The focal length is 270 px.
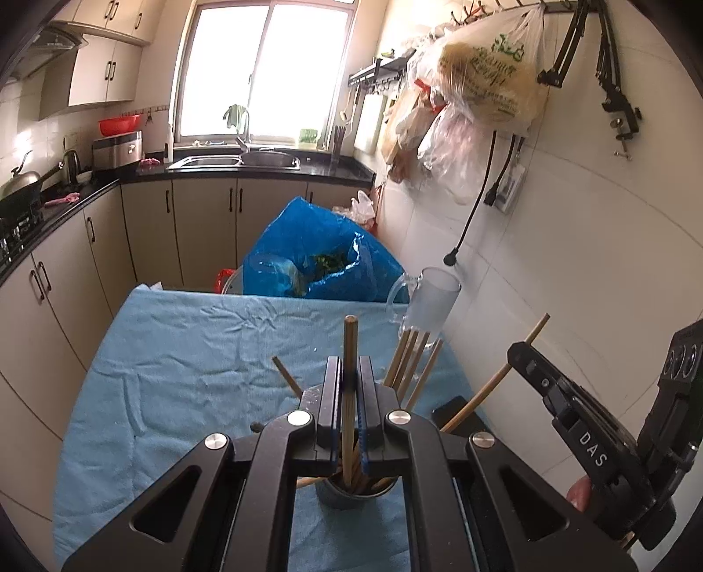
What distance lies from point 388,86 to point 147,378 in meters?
1.516

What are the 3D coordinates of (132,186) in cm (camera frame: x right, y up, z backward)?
(-118.2, 59.0, -103.1)

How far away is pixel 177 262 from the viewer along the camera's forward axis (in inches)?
54.49

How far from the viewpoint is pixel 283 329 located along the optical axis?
0.495m

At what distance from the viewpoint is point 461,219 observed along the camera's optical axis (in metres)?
0.682

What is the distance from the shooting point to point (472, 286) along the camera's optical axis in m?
0.640

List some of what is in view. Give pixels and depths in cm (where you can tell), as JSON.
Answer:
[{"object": "grey metal cup", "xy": [346, 495], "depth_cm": 20.2}, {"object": "frosted glass mug", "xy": [428, 303]}, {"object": "blue cloth", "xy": [184, 352], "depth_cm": 39.4}, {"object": "tiled wall", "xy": [571, 263], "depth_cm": 36.0}]

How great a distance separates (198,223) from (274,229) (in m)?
0.869

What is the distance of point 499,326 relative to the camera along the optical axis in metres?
0.540

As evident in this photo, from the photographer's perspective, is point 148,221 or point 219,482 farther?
point 148,221

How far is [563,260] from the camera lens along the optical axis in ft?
1.238

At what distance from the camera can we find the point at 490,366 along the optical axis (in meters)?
0.557

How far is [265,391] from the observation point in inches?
14.96

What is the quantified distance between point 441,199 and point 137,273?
1.763 m

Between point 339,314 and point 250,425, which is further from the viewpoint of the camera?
point 339,314

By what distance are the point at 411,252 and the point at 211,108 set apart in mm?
1726

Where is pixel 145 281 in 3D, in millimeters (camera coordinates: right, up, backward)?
(-1331, 83, -1397)
